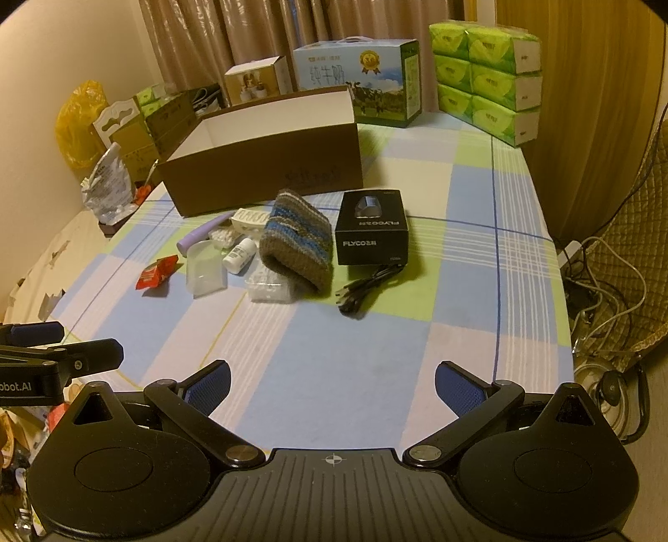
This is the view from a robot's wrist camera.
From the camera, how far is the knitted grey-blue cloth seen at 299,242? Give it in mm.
The estimated depth of the knitted grey-blue cloth seen at 299,242 from the camera is 350 mm.
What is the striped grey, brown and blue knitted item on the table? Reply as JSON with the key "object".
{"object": "knitted hat"}
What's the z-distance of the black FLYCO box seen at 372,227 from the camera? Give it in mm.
The black FLYCO box seen at 372,227 sits 328 mm from the camera.
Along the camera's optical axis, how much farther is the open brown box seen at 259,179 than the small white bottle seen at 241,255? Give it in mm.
Taking the small white bottle seen at 241,255 as the reference, the open brown box seen at 259,179 is farther away by 81 mm.
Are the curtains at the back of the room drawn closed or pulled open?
Drawn closed
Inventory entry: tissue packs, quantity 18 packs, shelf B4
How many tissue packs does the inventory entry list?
The entry lists 18 packs of tissues.
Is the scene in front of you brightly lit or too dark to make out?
Brightly lit
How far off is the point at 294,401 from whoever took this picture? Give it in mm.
The z-distance from the camera to the point at 294,401 is 277 mm.
